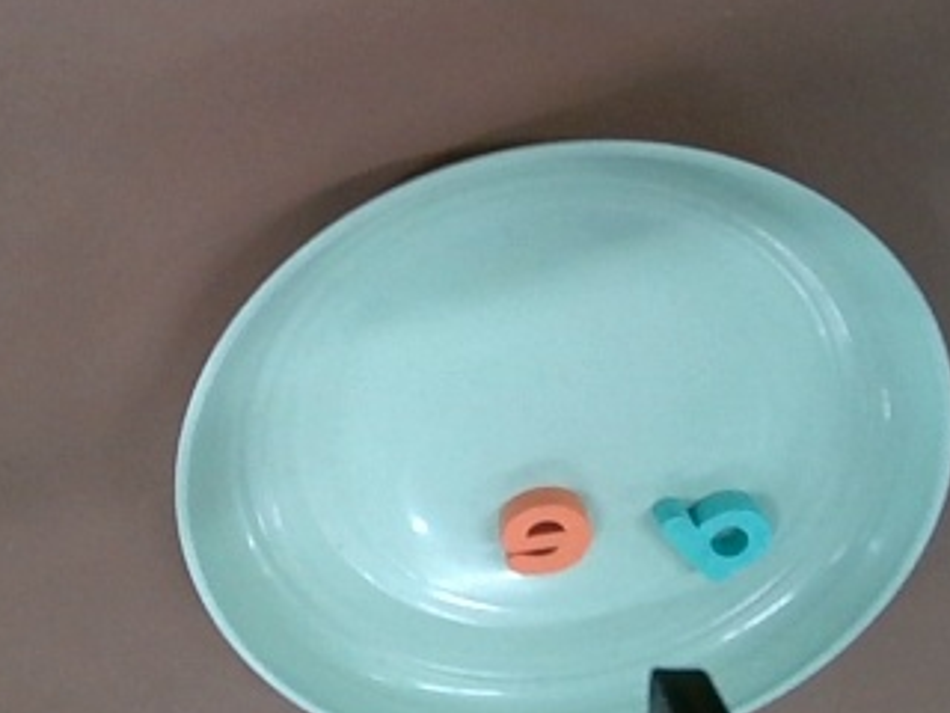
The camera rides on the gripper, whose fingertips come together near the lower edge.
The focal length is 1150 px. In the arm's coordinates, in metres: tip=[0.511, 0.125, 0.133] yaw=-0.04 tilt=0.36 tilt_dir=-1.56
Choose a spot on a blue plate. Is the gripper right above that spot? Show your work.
Blue plate: pixel (639, 328)
Where the gripper would land: (335, 281)
Offset right in the picture ≈ 0.077 m
Offset up in the picture ≈ -0.019 m
Picture right, in the arm's axes = (cos(yaw), sin(yaw)) = (cos(-0.04), sin(-0.04)) = (0.999, -0.040)
Picture up, in the arm's axes = (-sin(yaw), cos(yaw)) = (0.040, 0.999)
Move = offset right · picture right + offset up · picture up = 0.077 · (0.999, -0.040) + (-0.019) · (0.040, 0.999) = (0.076, -0.022) m
New position = tip + move = (0.511, 0.125) + (0.076, -0.022) = (0.587, 0.103) m
Length of the move = √(0.076² + (-0.022)²) = 0.079 m
Lined up (within 0.02 m)? 0.079 ≥ 0.02, so no
